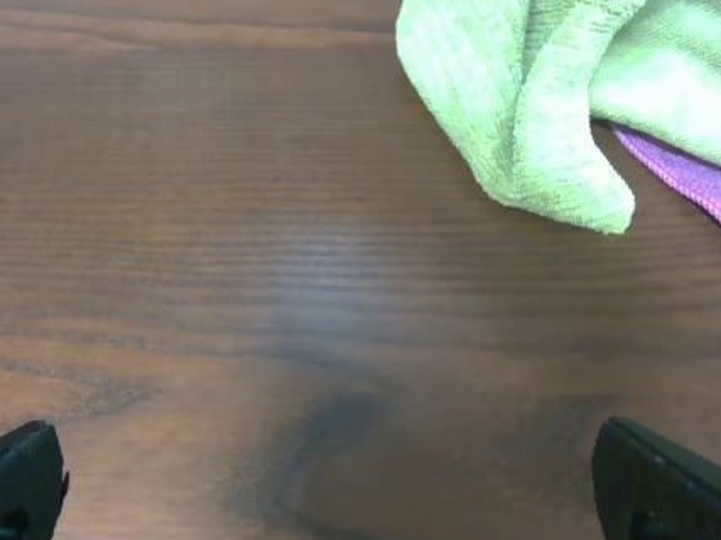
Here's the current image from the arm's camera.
[request] Compute the up-down displacement of the green cloth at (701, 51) from the gripper's pointing axis in the gripper's frame. Report lengths in inches.
[reply] up 2.2 inches
[request] Give the horizontal offset in the image from the fingertips to the green cloth. Report lengths in inches.
[reply] right 6.2 inches
[request] How far is the green cloth beyond where the jaws currently end, along the gripper axis? Report lengths in inches.
[reply] approx. 6.6 inches
